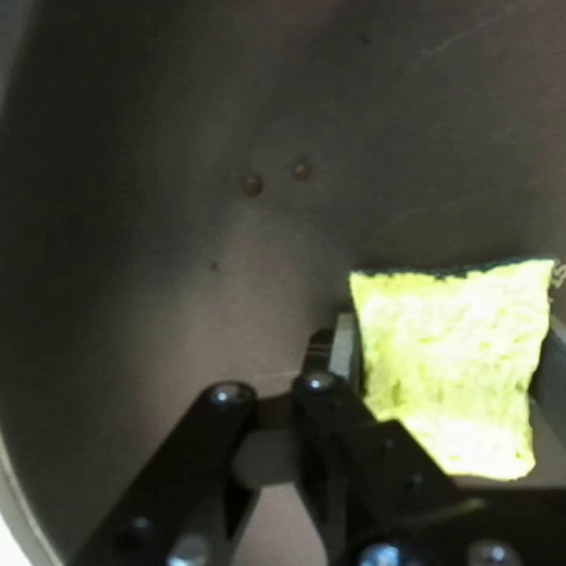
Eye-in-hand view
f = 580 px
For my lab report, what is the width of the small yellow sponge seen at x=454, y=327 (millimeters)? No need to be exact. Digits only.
44
